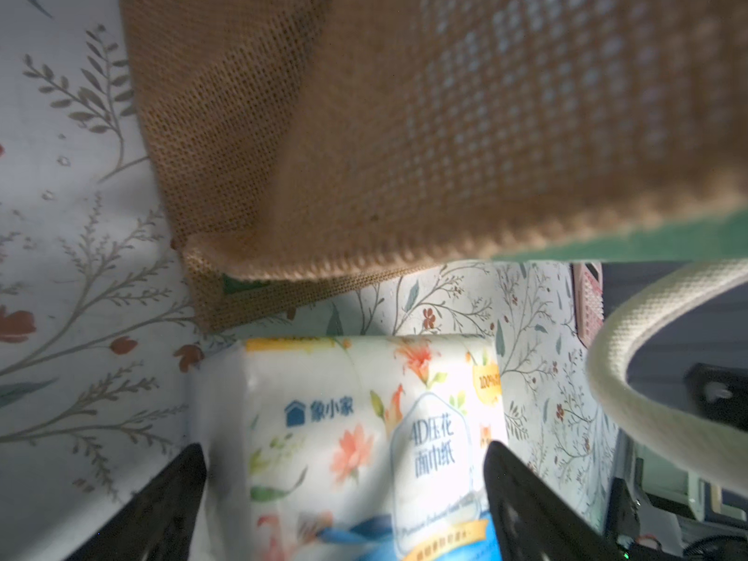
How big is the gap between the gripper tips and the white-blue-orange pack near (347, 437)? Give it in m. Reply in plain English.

Straight-line range from the fingertips to the white-blue-orange pack near (347, 437): 0.009 metres.

